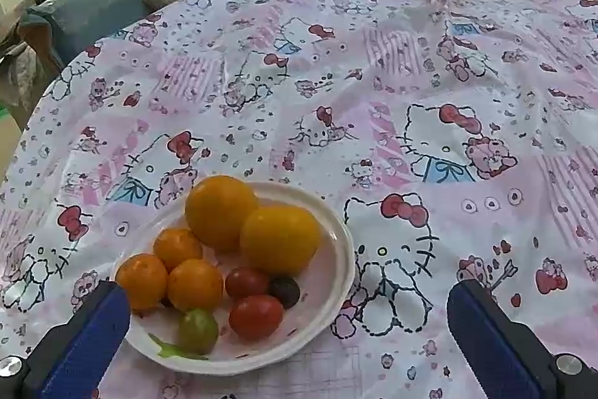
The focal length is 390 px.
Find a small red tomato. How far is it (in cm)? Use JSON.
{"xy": [256, 316], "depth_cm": 25.5}
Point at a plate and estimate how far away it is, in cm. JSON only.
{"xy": [326, 282], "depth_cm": 28.5}
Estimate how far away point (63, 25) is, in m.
0.503
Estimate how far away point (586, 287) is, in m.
0.223
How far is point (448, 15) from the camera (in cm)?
54.3
